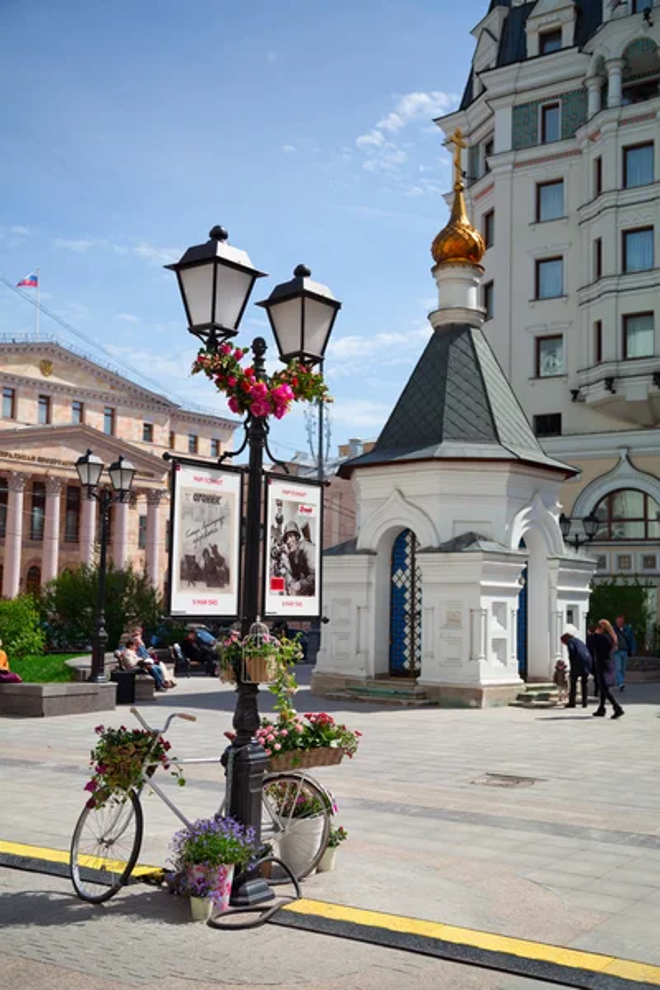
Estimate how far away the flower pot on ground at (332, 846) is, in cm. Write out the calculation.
Endpoints: (341, 825), (324, 872)
Real span ≈ 35.6 cm
Span in pixels = √((341 - 324)² + (872 - 825)²) = 50 px
Focal length ≈ 1070 px
Depth = focal length · real span / span in pixels = 1070 · 35.6 / 50 = 761.8 cm
